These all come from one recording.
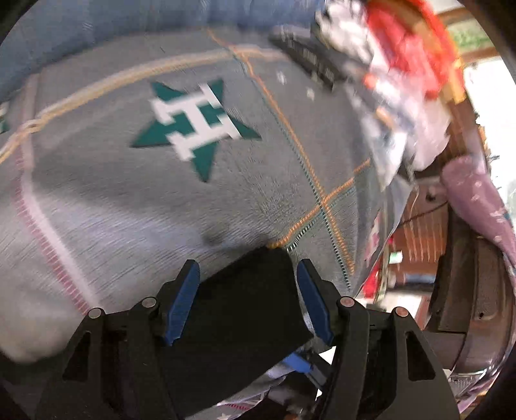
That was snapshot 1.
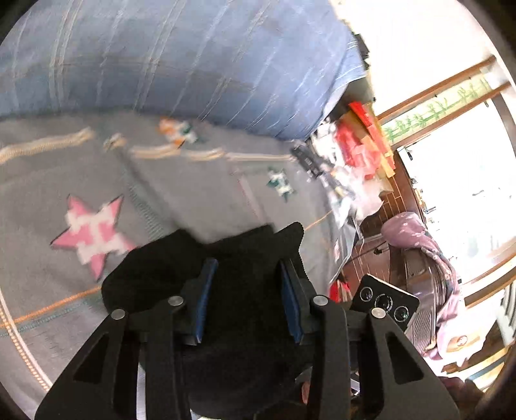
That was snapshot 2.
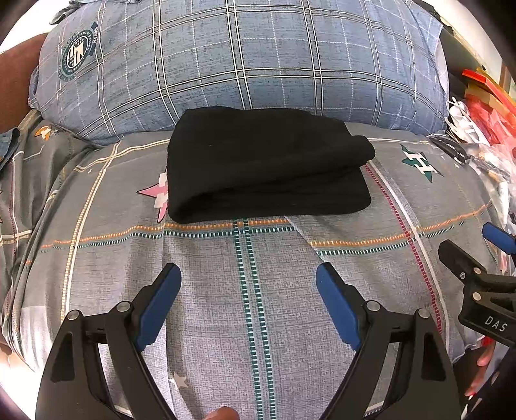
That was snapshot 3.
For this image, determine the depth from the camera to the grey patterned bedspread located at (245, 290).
14.7 centimetres
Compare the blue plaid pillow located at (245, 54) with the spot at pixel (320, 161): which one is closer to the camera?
The spot at pixel (320, 161)
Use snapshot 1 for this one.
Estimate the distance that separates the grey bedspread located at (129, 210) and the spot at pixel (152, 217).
2.1 centimetres
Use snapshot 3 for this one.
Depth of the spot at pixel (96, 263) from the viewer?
16.2 centimetres
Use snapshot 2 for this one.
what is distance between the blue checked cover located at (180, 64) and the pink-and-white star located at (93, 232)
25.1 centimetres
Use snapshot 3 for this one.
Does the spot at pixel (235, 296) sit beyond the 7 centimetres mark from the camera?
Yes
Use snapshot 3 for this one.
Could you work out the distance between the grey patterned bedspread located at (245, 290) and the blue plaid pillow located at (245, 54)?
35.3 centimetres
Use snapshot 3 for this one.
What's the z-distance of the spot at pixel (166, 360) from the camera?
11.0 centimetres
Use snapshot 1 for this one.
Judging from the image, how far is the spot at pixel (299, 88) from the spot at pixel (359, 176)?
16.8 centimetres
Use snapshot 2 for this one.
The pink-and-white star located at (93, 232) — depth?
17.2 centimetres
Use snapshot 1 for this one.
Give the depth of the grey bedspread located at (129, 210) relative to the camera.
14.3 centimetres
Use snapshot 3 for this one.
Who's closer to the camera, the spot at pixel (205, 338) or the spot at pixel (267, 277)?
The spot at pixel (205, 338)
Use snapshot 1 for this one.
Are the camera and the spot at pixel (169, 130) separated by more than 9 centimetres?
Yes
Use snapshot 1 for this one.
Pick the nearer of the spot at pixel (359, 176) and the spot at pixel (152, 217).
The spot at pixel (152, 217)
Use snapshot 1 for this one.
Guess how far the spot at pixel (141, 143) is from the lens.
15.0 centimetres
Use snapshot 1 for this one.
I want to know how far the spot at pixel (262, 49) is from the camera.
21.5 centimetres
